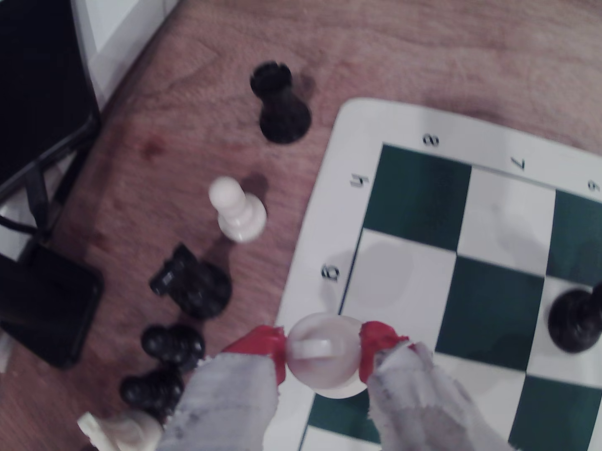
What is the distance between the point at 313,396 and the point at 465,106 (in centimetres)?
13.3

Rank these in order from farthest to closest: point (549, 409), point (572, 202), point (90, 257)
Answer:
point (90, 257)
point (572, 202)
point (549, 409)

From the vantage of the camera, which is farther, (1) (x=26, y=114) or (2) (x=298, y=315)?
(1) (x=26, y=114)

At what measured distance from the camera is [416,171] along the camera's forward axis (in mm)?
199

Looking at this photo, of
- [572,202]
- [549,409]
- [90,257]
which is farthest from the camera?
[90,257]

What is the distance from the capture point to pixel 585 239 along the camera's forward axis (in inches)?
7.06

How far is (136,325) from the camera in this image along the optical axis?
0.645 feet

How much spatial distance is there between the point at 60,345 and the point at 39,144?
0.337 feet

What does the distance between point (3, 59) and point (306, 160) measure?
0.215 metres

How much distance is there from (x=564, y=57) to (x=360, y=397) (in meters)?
0.181

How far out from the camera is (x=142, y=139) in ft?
0.735

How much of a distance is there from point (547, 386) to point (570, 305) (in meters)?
0.032

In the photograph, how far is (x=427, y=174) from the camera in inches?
7.77

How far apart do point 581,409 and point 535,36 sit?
6.80 inches

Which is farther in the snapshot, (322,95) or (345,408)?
(322,95)

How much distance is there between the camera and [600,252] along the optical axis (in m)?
0.176

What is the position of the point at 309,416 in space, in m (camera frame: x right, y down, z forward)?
(0.003, 0.069, 0.175)

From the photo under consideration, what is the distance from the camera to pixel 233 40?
234 mm

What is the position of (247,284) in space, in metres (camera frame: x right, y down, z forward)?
(-0.020, 0.022, 0.195)

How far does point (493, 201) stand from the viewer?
0.624ft

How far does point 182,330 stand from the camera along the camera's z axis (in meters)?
0.188

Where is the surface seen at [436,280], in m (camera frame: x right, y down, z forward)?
(0.050, 0.020, 0.184)

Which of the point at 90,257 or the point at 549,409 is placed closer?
the point at 549,409
